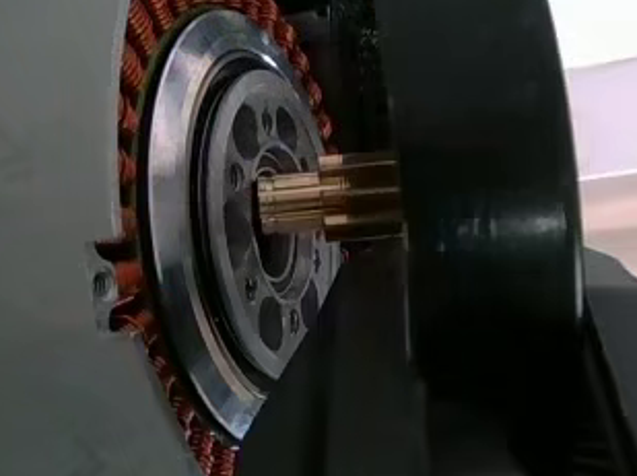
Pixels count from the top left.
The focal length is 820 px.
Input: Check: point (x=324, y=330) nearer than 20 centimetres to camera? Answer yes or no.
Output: yes
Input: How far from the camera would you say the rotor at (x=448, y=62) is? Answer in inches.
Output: approximately 2.7 inches
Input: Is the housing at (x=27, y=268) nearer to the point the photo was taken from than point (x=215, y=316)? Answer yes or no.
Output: yes
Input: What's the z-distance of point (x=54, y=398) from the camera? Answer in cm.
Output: approximately 9.4 centimetres
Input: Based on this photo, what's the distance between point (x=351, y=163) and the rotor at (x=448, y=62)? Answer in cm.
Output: approximately 2.3 centimetres
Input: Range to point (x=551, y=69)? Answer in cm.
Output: approximately 6.8 centimetres
